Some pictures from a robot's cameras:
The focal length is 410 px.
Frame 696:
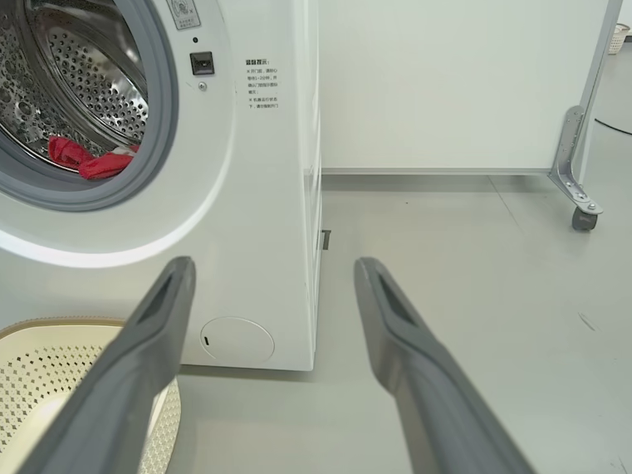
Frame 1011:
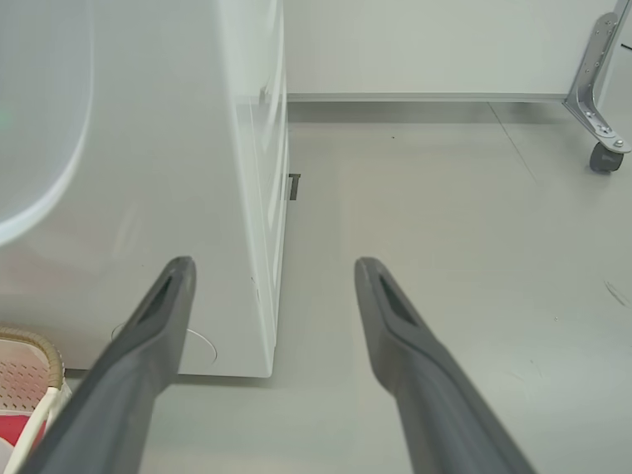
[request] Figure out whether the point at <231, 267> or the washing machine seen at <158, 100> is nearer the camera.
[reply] the washing machine seen at <158, 100>
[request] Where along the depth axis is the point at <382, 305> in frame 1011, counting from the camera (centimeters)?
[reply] 8.9cm
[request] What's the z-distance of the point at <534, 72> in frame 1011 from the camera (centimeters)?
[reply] 80.4cm
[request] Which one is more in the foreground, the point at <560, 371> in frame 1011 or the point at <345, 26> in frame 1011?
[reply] the point at <560, 371> in frame 1011
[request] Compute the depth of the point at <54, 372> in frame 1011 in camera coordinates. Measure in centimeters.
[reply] 30.2cm
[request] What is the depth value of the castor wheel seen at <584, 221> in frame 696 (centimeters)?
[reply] 91.7cm
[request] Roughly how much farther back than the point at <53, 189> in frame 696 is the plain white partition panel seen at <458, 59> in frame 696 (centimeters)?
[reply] 43.4cm
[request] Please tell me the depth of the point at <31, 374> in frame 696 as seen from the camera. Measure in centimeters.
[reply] 52.3cm
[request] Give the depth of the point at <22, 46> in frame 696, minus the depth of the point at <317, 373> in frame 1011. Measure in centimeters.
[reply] 14.3cm
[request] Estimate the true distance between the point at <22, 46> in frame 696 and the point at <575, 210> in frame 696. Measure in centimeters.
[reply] 116.5cm
